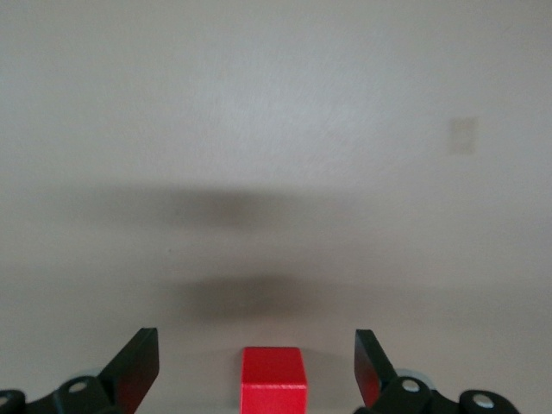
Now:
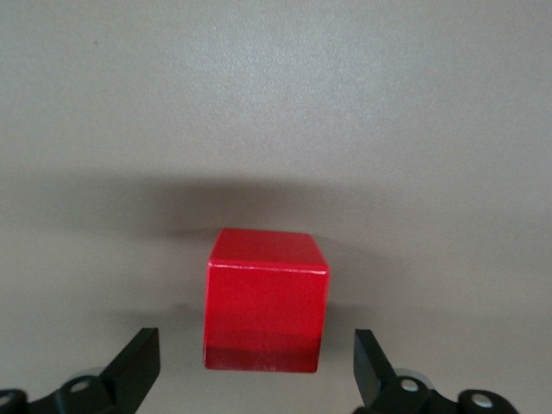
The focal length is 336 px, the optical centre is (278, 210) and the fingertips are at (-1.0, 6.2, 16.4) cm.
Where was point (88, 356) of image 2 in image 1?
out of view
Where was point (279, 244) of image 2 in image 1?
[280, 362]
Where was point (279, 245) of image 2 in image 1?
[279, 363]
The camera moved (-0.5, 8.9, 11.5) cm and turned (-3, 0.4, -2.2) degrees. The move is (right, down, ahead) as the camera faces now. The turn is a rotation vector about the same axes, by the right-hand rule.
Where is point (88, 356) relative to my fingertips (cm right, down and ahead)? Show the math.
In image 1: out of view, so can't triangulate
Estimated depth ≈ 17.6 cm
Right of the camera ≈ -10.1 cm
Down from the camera ≈ 7.8 cm
From the fingertips = (right, down, depth) - fingertips = (-10.1, 7.8, 17.6) - (-1.0, 6.2, 16.4) = (-9.1, 1.6, 1.2) cm
Would the fingertips close on that exact spot? no
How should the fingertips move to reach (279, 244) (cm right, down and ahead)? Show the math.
In image 1: (280, 362)
Lens distortion: small
Corrected for the turn = (280, 362) rotated by (3, -0.4, 2.2) degrees = (272, 341)
Shift in y = 341 - 244 = 97 px
Pixels from centre = 341 - 210 = 131 px
Depth = (focal length × move down - pixels from centre × move ahead) / shift = (336 × 8.9 - 131 × 11.5) / 97 = (2990.4 - 1506.5) / 97 = 1483.9 / 97 = 15.3 cm
Right of the camera = (x - centre x) × depth / focal length = (279 - 278) × 15.3 / 336 = 0.0 cm
Down from the camera = (y - centre y) × depth / focal length = (244 - 210) × 15.3 / 336 = 1.5 cm
From the fingertips = (right, down, depth) - fingertips = (0.0, 1.5, 15.3) - (-1.0, 6.2, 16.4) = (1.0, -4.7, -1.1) cm
Would the fingertips close on that exact spot? no
